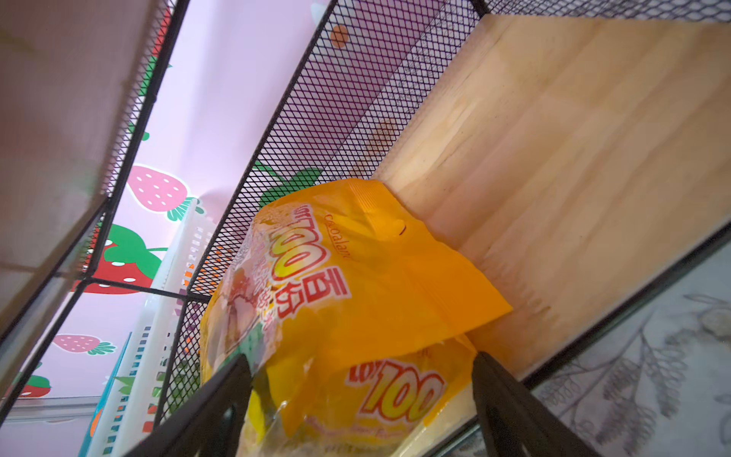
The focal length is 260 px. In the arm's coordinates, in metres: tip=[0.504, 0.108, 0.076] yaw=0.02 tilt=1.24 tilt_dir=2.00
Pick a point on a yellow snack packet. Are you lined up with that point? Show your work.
Yellow snack packet: pixel (346, 302)
Where the gripper would land if it went straight down: (358, 368)
Gap right in the picture ≈ 0.006 m (as if seen from straight overhead; perspective puts the point's pixel left of the landing spot)
Gap up in the picture ≈ 0.019 m
Picture right, in the arm's axes = (cos(yaw), sin(yaw)) = (cos(0.02), sin(0.02)) = (1.000, 0.020)
Picture up, in the arm's axes = (-sin(yaw), cos(yaw)) = (-0.020, 1.000)
Move = gap right × picture right + gap up × picture up = 0.006 × (1.000, 0.020) + 0.019 × (-0.020, 1.000) = (0.006, 0.019) m
New position = tip + move = (0.504, 0.108) + (0.006, 0.019) = (0.510, 0.127) m
Length of the move = √(0.006² + 0.019²) = 0.01992 m
Lined up (within 0.02 m)? 0.01992 < 0.02, so yes
